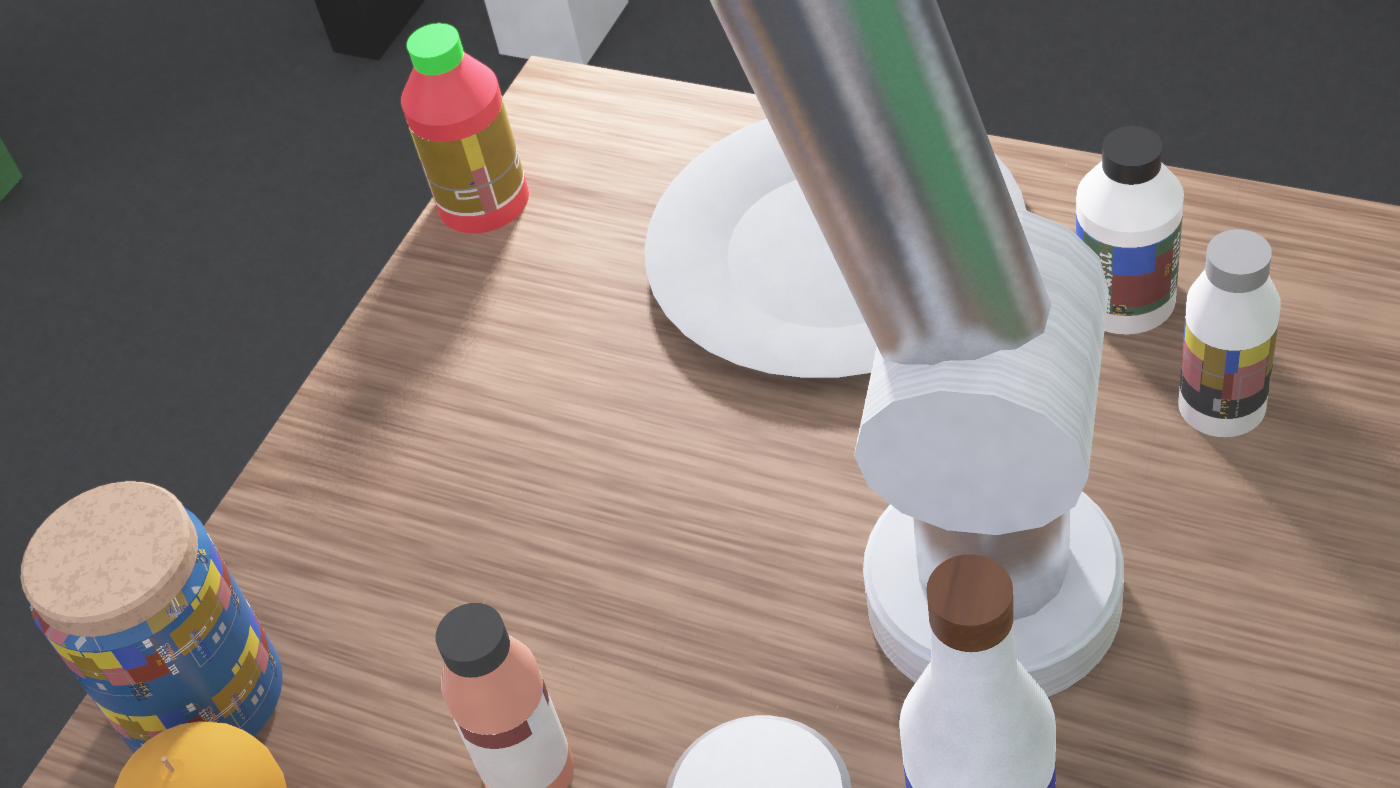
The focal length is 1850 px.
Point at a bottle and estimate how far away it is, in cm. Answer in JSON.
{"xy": [1229, 337], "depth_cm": 90.3}
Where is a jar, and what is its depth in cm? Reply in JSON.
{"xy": [149, 614], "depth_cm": 82.9}
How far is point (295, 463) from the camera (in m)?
1.039
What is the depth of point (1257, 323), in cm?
89.8
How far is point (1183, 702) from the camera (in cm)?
86.5
